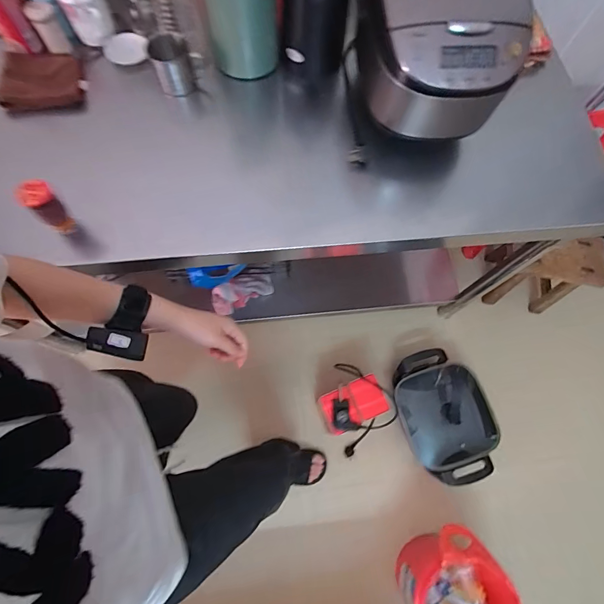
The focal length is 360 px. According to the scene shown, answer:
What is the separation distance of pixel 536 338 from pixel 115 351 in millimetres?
1538

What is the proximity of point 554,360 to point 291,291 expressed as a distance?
3.475 ft

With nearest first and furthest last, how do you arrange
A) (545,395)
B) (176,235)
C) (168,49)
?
(168,49) → (176,235) → (545,395)

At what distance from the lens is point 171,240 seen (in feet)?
3.393

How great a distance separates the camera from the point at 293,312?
1.244m

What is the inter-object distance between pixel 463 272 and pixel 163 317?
4.600 ft

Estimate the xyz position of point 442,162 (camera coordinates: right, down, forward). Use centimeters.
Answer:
(31.5, -31.5, 80.2)

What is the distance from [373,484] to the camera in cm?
120.4

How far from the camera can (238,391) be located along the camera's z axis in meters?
1.245

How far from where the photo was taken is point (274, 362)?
1275 mm

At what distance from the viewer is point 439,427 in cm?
122.1

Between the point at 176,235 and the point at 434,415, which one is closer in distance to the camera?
the point at 176,235

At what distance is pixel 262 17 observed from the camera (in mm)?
708

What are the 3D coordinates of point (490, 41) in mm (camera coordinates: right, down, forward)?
(290, -402, 548)

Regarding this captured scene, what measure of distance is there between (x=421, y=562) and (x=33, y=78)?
1588mm

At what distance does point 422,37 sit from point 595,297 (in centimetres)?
141.7

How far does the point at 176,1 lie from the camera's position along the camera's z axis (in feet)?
2.189

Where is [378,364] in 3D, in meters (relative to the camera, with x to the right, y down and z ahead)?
(0.278, 0.224, 1.308)

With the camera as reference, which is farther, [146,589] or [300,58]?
[300,58]

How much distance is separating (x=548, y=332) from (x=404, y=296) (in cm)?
67.8

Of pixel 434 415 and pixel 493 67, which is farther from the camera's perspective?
pixel 434 415

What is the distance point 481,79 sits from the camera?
1.821ft

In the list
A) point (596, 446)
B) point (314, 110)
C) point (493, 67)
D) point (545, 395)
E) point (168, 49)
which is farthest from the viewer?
point (545, 395)
